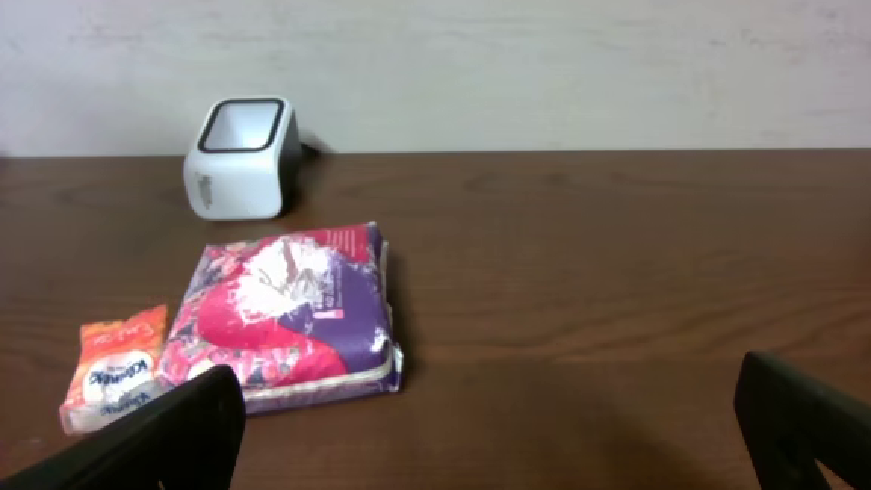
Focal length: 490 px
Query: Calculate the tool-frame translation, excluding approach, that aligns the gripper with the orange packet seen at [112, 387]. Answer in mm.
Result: Go 197 mm left and 115 mm down.
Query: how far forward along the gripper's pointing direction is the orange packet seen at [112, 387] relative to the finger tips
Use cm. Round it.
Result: 13 cm in the pointing direction.
